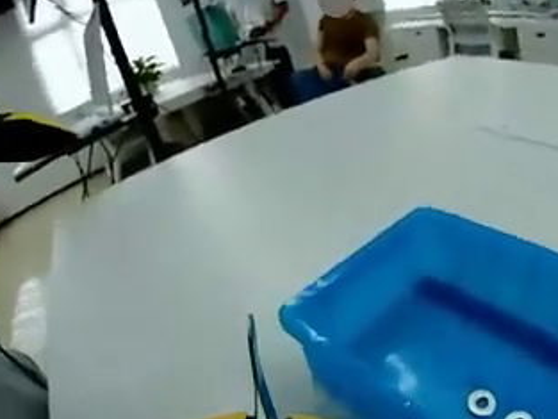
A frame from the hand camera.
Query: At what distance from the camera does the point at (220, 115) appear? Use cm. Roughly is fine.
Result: 262 cm.
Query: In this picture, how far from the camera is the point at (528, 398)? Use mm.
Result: 139 mm or so.
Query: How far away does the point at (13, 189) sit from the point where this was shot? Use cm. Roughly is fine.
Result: Somewhere near 342 cm.
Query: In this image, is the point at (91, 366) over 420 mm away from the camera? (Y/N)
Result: N
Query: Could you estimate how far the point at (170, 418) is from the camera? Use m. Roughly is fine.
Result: The point at (170, 418) sits about 0.19 m away.
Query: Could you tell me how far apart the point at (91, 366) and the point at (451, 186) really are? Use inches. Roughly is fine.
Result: That's roughly 14 in.
